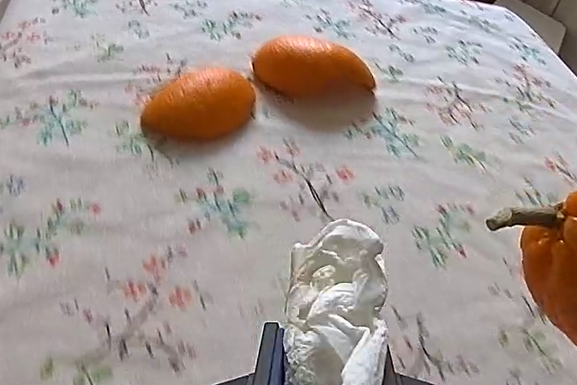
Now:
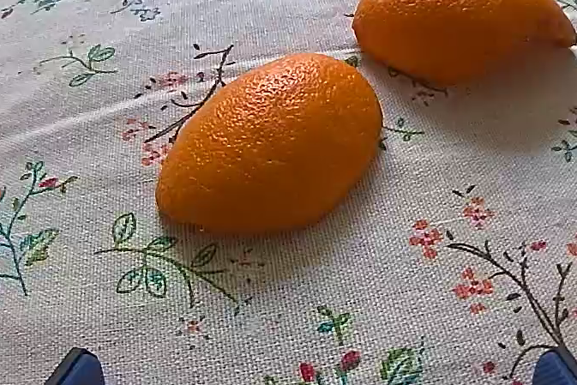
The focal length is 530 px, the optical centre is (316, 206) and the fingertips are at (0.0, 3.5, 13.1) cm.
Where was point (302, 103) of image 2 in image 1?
[218, 86]
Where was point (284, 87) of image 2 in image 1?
[211, 78]
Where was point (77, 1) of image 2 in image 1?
[101, 16]
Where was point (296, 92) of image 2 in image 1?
[216, 81]
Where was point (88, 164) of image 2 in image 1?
[105, 98]
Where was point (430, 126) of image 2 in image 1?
[279, 113]
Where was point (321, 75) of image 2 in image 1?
[229, 77]
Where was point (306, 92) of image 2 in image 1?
[221, 82]
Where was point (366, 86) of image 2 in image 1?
[251, 89]
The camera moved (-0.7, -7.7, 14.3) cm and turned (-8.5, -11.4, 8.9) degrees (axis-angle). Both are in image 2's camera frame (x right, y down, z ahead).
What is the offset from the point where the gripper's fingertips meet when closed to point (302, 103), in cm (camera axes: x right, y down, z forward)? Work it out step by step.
Match in image 1: (218, 86)
Lens distortion: small
With the camera's turn undone = (218, 86) rotated by (8.5, 11.4, -8.9) degrees = (298, 12)
Disparity in y = 12 - 103 = -91 px
Pixels from centre = 12 - 206 = -194 px
Depth = (focal length * move down - pixels from centre * move ahead) / disparity = (530 * (-7.7) - (-194) * 14.3) / (-91) = (-4081 - (-2774.2)) / (-91) = -1306.8 / (-91) = 14.4 cm
Right of the camera = (x - centre x) * depth / focal length = (302 - 316) * 14.4 / 530 = -0.4 cm
Down from the camera = (y - centre y) * depth / focal length = (103 - 206) * 14.4 / 530 = -2.8 cm
From the fingertips = (right, down, depth) - fingertips = (-0.4, -2.8, 14.4) - (0.0, 3.5, 13.1) = (-0.4, -6.3, 1.3) cm
Between the fingers? no
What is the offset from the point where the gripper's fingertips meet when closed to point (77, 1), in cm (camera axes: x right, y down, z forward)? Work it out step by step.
Match in image 1: (101, 16)
Lens distortion: too large to triangulate
Estimated depth ≈ 19.6 cm
Right of the camera ≈ -10.1 cm
Down from the camera ≈ -8.7 cm
From the fingertips = (right, down, depth) - fingertips = (-10.1, -8.7, 19.6) - (0.0, 3.5, 13.1) = (-10.1, -12.2, 6.5) cm
Between the fingers? no
